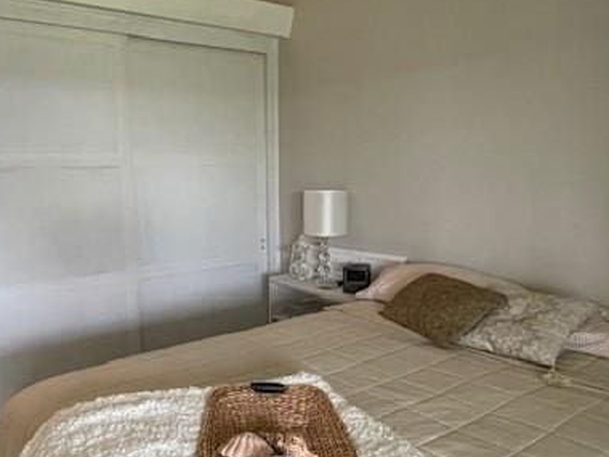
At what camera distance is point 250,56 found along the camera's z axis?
11.8ft

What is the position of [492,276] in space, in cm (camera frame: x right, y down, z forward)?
(86, 22, 274)

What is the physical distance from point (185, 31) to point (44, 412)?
229 centimetres

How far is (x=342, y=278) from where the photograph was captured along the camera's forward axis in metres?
3.34

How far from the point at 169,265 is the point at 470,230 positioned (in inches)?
65.2

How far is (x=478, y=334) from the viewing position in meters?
2.22

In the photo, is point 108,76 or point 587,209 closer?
point 587,209

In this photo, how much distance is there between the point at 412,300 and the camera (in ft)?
8.12

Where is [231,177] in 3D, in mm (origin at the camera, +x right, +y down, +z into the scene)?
(-454, -315, 3574)

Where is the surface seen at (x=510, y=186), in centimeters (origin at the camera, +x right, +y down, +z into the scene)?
(92, -19, 270)

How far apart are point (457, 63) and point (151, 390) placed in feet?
6.76

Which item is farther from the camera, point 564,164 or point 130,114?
point 130,114

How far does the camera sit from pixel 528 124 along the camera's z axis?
2.62 metres

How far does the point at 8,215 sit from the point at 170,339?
3.82 ft

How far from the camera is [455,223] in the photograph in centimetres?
291

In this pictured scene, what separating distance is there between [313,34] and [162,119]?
1032mm

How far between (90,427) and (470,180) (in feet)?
6.78

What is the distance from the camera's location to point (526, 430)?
5.16ft

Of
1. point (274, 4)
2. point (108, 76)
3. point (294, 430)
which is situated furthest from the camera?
point (274, 4)

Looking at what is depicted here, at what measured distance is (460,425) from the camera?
1591mm

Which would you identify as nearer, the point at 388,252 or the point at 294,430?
the point at 294,430

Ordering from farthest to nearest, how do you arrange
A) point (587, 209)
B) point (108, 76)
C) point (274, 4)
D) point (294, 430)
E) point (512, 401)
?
point (274, 4) → point (108, 76) → point (587, 209) → point (512, 401) → point (294, 430)

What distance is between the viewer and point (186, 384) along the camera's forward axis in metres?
1.80
